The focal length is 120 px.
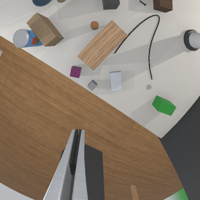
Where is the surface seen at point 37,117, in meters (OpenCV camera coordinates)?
(-0.728, 0.213, 1.320)

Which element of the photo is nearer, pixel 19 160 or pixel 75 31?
pixel 75 31

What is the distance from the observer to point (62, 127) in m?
1.386

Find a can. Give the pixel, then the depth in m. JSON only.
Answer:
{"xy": [25, 39], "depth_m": 0.251}

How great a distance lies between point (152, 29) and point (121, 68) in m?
0.194

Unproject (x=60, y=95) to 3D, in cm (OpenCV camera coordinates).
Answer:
(-40.3, -4.5, 121.3)

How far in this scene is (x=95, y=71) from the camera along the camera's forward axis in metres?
0.432

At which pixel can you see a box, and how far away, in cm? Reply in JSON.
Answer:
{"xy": [44, 30], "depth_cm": 28.0}

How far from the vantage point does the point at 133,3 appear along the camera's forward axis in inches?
12.98

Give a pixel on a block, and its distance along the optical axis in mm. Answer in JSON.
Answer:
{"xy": [102, 44], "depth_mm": 324}

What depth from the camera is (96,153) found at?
1.484 metres

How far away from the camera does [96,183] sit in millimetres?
1092

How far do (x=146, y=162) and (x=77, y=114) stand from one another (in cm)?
138.0

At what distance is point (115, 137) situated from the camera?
4.844 ft

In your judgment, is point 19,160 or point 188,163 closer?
point 188,163

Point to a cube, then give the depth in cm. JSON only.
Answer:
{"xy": [75, 71], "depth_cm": 39.8}

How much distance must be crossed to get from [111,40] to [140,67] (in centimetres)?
17.0

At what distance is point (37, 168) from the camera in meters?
1.789

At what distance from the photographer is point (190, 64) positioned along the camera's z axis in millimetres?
426

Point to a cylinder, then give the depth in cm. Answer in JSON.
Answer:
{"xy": [94, 25], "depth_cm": 33.2}

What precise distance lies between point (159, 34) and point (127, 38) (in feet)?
0.426
